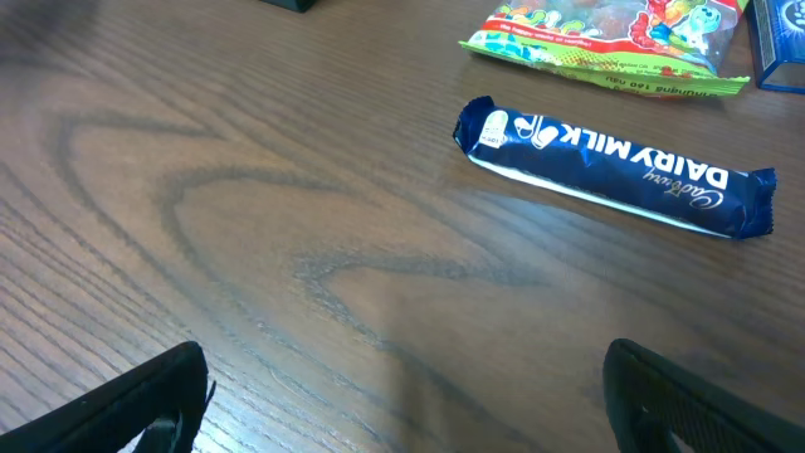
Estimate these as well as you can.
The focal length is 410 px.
what sideways move puts the gripper in line with the Haribo bag at (638,45)?
Estimate: 129 millimetres right.

Could you estimate how far the blue wrapper at (652,183) is from the camera?
Roughly 181 millimetres.

Report the distance the Haribo bag at (638,45) lies ahead of the fingertips along the gripper's heading.
Roughly 169 millimetres ahead of the tips.

In 3D, how far are the fingertips from the blue Oreo pack at (781,55)?
269 millimetres.

Is the gripper more to the left than the blue wrapper at (652,183) is? Write 1 for yes and 0 for no.
1

